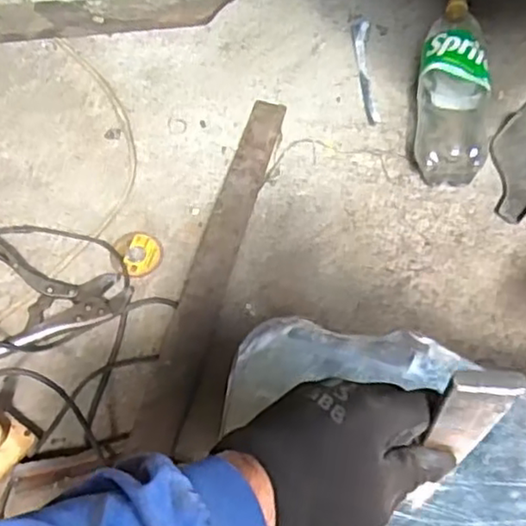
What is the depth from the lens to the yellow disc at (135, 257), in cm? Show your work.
Opposite edges: (128, 233), (149, 274)
True size parallel to the image plane ≈ 6.3 cm
Apparent size = √((149 - 128)² + (274 - 233)²) = 46 px
Focal length ≈ 670 px
Depth = focal length · true size / apparent size = 670 · 6.3 / 46 = 91.8 cm
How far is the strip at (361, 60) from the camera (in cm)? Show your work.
Opposite edges: (360, 18), (370, 125)
True size parallel to the image plane ≈ 16.6 cm
Apparent size = √((370 - 360)² + (125 - 18)²) = 107 px
Depth = focal length · true size / apparent size = 670 · 16.6 / 107 = 103.9 cm
